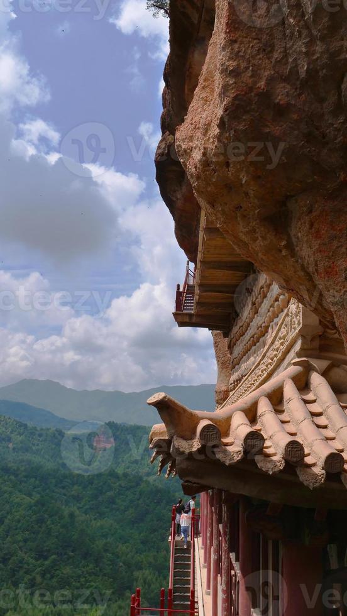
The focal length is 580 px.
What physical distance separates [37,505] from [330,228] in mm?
41790

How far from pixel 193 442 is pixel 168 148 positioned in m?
6.84

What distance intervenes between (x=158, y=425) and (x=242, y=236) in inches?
54.3

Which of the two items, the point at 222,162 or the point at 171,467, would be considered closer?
the point at 222,162

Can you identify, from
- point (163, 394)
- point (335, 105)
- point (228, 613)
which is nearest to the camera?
point (335, 105)

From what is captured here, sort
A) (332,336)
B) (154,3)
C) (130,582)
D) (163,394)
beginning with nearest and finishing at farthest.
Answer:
(163,394), (332,336), (154,3), (130,582)

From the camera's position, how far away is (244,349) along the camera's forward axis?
8.88m

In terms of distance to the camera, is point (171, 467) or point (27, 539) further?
point (27, 539)

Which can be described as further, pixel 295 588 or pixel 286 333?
pixel 286 333

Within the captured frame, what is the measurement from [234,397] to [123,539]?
31487 mm

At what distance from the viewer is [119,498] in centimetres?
4303

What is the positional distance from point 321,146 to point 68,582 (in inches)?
1404

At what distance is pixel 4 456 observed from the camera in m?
56.1

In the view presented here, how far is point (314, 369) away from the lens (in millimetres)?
4312

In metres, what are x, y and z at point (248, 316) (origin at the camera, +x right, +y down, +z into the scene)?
(1.09, 0.12, 8.32)

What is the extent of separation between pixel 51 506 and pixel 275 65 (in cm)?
4133

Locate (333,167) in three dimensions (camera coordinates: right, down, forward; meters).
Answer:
(0.64, -0.56, 2.29)

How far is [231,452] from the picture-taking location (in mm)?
3203

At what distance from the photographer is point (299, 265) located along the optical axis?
2660 mm

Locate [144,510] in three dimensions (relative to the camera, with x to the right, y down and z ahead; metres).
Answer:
(-2.02, 14.02, 39.78)

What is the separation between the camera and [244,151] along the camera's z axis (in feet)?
7.96

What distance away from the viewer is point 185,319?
11945mm

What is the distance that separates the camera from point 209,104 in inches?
111
